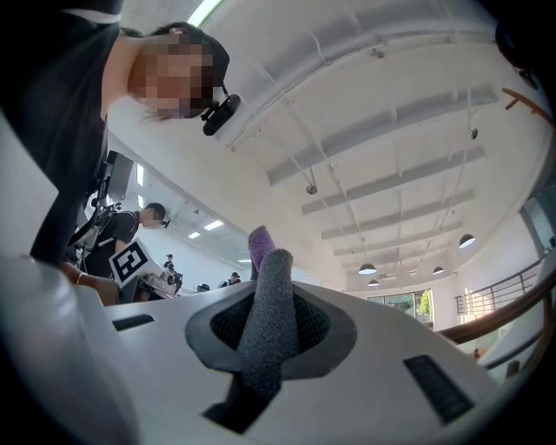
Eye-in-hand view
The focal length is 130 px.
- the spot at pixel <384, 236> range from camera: 415.5 centimetres.
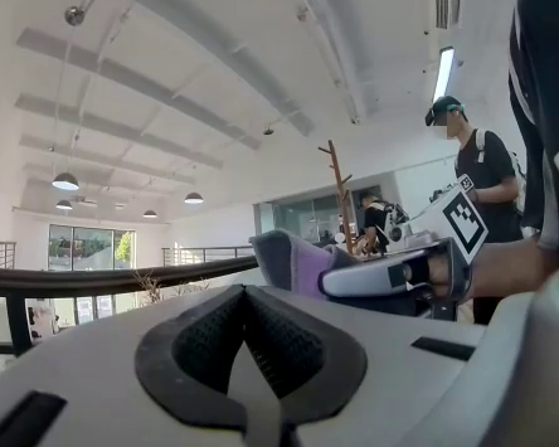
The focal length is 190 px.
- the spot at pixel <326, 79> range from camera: 282.2 centimetres.
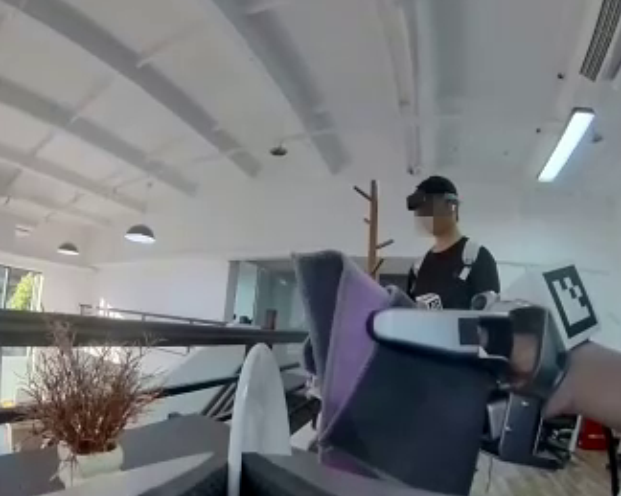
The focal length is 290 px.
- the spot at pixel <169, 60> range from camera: 290.3 centimetres.
